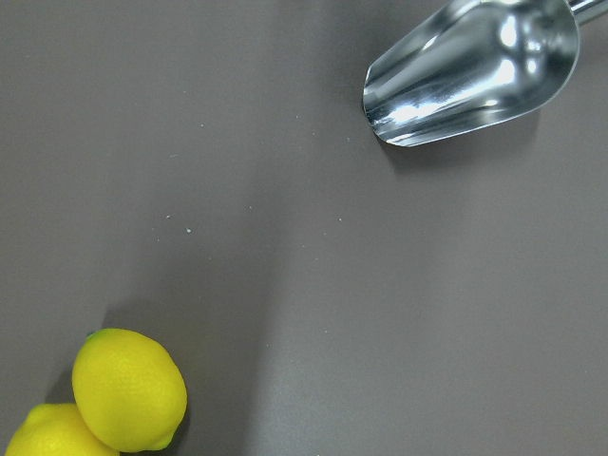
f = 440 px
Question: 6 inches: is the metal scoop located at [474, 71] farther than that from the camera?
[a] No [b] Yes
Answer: b

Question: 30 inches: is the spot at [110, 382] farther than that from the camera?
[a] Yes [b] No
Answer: b

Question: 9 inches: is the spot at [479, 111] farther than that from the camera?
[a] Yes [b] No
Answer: a

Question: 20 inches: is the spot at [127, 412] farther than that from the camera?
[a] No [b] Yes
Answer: a

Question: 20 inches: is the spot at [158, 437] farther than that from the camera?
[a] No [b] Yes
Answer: a

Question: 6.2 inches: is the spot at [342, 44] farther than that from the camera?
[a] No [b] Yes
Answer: b

